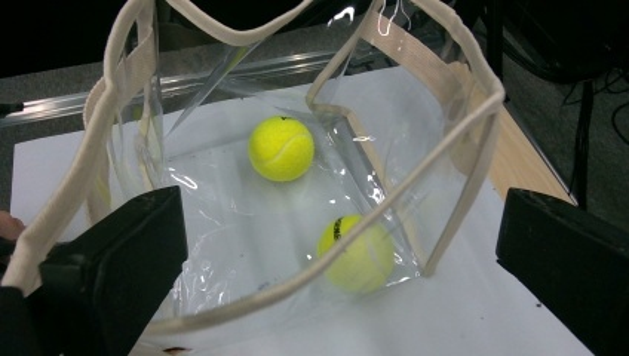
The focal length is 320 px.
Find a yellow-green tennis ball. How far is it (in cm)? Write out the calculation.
Pixel: (281, 138)
Edge pixels: (248, 148), (313, 148)
Size in pixels = 313 - 248 = 65 px
Physical size ≈ 6.8 cm
Depth = focal length × physical size / size in pixels = 320 × 6.8 / 65 = 33.5 cm
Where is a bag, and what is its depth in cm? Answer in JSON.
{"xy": [392, 92], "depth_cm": 41.8}
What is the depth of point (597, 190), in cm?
109.8
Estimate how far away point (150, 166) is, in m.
0.342
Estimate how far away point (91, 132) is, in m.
0.132
